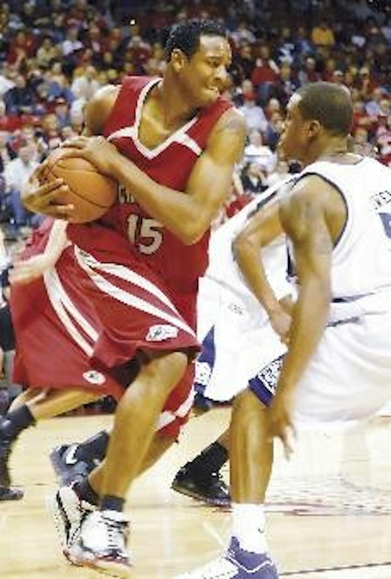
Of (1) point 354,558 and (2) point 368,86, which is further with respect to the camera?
(2) point 368,86

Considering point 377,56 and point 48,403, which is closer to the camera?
point 48,403

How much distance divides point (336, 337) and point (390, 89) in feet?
51.2

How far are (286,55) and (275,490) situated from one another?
45.6ft

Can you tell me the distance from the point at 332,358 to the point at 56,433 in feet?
13.0

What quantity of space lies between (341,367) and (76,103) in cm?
1001

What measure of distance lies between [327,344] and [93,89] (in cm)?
1085

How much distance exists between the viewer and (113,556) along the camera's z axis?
318 cm

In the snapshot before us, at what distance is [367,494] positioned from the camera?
4742 mm

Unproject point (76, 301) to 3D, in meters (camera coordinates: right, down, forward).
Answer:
(-0.55, 0.06, 5.04)

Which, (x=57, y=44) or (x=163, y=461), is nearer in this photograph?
(x=163, y=461)

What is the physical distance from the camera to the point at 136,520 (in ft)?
13.5

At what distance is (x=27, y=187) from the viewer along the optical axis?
3.51m

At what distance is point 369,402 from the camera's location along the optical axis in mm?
3242

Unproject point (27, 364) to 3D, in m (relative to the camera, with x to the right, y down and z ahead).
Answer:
(-0.77, 0.34, 4.97)

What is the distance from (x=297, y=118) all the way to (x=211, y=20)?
0.52 m

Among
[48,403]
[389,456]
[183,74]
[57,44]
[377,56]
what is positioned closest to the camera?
[183,74]

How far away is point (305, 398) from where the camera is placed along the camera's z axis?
3.13 metres

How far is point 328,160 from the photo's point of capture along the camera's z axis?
319 cm

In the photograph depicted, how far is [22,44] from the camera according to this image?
1464cm

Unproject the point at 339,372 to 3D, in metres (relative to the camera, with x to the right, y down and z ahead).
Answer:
(0.42, 0.24, 3.15)

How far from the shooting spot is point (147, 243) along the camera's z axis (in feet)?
11.6

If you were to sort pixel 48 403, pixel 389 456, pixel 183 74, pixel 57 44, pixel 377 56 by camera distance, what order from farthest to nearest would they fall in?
1. pixel 377 56
2. pixel 57 44
3. pixel 389 456
4. pixel 48 403
5. pixel 183 74
